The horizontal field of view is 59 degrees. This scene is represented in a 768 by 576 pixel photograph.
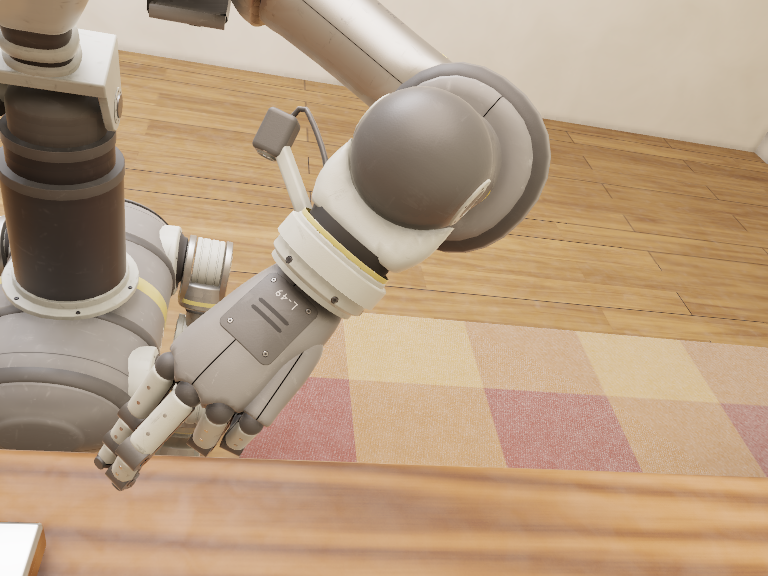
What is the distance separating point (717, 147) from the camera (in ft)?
12.500

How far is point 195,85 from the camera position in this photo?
2.999 metres

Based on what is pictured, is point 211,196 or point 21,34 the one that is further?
point 211,196

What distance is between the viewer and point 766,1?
3.310 meters

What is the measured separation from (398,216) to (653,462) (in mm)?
1718

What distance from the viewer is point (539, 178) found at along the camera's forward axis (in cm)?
41.0

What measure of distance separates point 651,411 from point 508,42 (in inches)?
81.05

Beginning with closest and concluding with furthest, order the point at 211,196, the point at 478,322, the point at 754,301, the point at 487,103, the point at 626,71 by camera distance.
the point at 487,103, the point at 478,322, the point at 211,196, the point at 754,301, the point at 626,71

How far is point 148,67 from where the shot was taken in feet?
9.964

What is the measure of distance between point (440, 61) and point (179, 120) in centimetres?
233.0

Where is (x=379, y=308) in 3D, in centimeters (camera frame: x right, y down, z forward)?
(-1.4, 6.3, 208.2)

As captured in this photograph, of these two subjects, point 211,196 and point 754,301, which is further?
point 754,301

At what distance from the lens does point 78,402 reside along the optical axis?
36.87 inches

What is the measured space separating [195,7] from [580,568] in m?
0.681

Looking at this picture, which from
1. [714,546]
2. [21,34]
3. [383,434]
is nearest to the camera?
[714,546]

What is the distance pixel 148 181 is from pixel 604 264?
1699 millimetres

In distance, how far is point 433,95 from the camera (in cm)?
32.6

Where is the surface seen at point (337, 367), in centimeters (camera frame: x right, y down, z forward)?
(-12.7, 21.6, 183.3)

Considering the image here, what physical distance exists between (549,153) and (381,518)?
377 millimetres

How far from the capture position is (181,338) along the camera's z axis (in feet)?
1.105

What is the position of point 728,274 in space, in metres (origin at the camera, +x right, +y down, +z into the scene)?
(1.389, -0.054, 2.715)

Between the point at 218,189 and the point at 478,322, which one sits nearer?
the point at 478,322

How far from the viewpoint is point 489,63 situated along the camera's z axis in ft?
11.008
